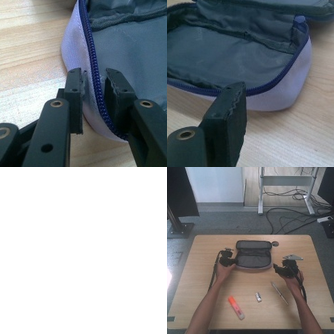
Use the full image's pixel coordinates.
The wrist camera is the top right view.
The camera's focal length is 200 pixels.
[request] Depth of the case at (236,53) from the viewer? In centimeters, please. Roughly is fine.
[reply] 25cm
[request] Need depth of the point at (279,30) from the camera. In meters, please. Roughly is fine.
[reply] 0.25m
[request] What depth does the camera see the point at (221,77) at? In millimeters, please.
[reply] 233mm
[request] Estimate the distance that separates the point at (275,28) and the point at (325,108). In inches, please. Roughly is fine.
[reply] 5in
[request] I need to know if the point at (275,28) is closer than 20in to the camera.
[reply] yep
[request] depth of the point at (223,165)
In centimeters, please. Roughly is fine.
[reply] 8cm
